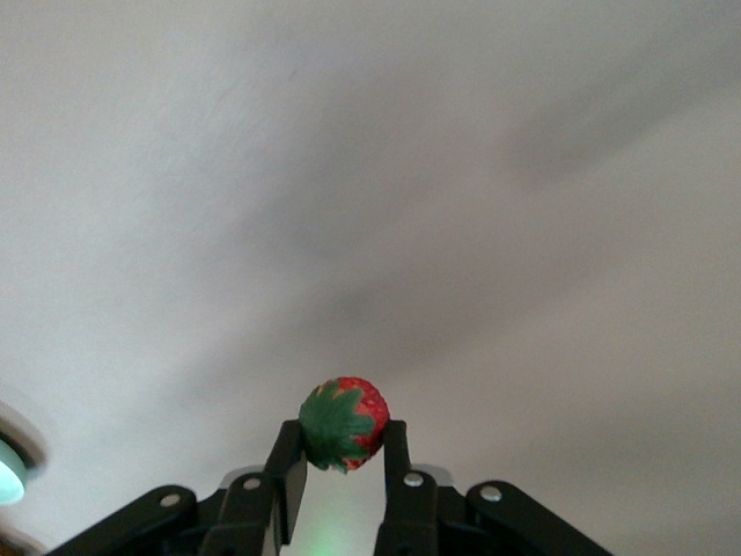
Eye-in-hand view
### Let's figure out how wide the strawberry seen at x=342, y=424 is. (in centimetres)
roughly 3.0 centimetres

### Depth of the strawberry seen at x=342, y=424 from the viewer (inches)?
roughly 5.7 inches

